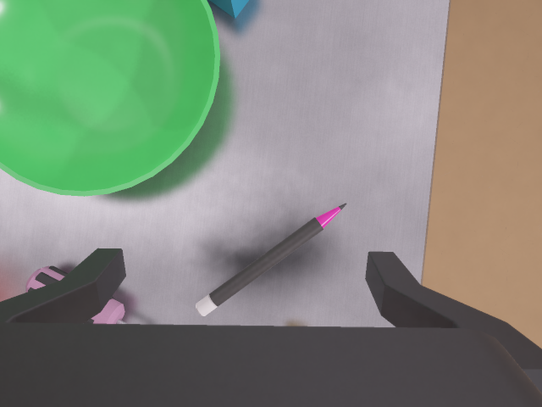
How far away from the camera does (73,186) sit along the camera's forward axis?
0.212 metres

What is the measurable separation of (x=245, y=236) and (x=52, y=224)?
0.419 ft

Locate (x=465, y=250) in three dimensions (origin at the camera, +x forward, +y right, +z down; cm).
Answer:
(96.5, 50.8, 12.3)

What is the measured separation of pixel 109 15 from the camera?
0.243 metres

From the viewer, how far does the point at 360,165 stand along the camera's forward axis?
0.789 ft

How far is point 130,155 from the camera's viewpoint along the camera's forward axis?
0.233 m

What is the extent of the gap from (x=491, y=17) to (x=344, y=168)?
1034 millimetres

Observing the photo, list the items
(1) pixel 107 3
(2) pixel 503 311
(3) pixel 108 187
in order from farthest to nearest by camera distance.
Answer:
(2) pixel 503 311, (1) pixel 107 3, (3) pixel 108 187

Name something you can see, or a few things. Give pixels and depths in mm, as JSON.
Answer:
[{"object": "bowl", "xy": [102, 89], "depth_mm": 242}, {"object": "pen", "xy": [265, 262], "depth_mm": 230}]

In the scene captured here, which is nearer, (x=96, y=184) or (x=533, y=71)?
(x=96, y=184)

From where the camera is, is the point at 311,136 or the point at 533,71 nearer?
the point at 311,136

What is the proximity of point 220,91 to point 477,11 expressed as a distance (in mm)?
1041

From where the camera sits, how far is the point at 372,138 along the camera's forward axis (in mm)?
241

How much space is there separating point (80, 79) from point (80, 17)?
4.0cm

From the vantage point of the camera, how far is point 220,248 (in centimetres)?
24.1

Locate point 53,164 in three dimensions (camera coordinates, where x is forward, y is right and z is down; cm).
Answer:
(22.6, -13.3, -2.4)

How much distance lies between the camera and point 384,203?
23.9 cm

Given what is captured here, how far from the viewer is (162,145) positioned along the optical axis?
22.9 cm
